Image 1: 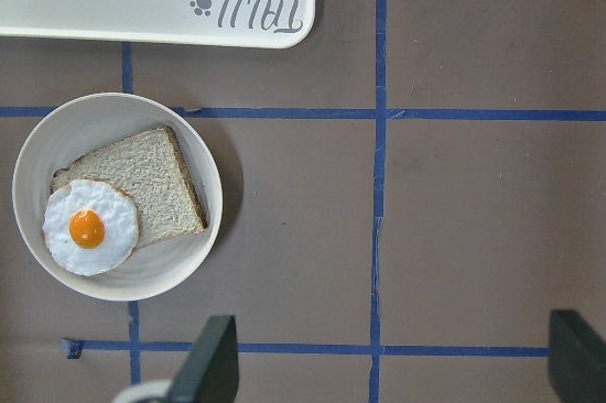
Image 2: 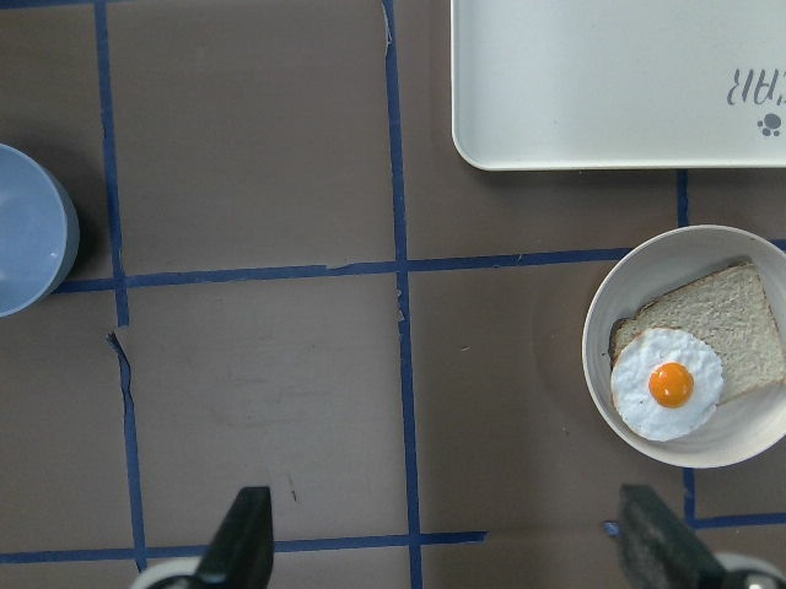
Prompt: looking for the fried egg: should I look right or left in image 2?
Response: right

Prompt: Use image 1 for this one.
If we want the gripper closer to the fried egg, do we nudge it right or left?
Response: left

